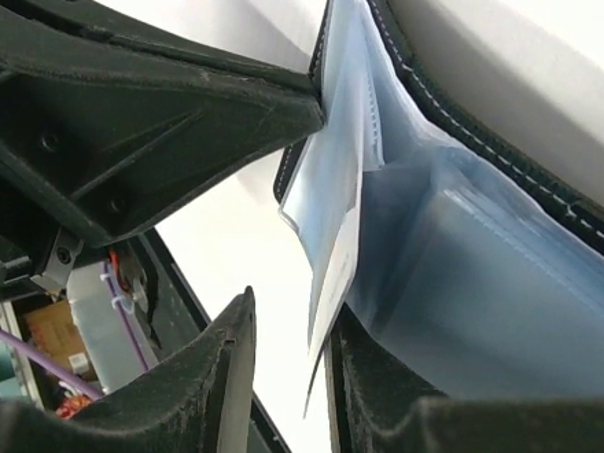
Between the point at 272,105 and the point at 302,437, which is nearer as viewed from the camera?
the point at 272,105

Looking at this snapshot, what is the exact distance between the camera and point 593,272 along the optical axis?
9.3 centimetres

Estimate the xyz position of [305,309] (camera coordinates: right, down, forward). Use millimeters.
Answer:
(1, 35, 227)

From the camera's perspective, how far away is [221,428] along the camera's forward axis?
9.2 cm

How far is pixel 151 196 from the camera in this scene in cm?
17.7

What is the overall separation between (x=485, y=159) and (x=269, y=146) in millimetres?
83

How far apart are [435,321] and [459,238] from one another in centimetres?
2.5

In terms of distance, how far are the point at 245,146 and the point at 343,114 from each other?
3.8 centimetres

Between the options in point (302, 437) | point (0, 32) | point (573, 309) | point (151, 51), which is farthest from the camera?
point (302, 437)

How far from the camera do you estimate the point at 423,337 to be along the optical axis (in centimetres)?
13.0

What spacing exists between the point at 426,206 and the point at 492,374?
0.041 meters

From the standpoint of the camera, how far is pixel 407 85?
0.114 m

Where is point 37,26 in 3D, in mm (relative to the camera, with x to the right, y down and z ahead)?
(-66, -50, 136)

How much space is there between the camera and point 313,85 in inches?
6.68

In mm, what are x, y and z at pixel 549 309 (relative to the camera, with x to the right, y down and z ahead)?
(47, 16, 101)

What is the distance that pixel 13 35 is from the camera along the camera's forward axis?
13.0 centimetres

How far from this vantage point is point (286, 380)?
0.263m

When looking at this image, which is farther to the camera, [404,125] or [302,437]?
[302,437]

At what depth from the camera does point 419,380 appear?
8.6 cm

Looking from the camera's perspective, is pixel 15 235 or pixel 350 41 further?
pixel 15 235

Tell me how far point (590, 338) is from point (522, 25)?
0.212 feet

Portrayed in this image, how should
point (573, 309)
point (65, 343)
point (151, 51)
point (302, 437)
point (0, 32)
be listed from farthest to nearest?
point (65, 343), point (302, 437), point (151, 51), point (0, 32), point (573, 309)

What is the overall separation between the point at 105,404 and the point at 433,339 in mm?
79
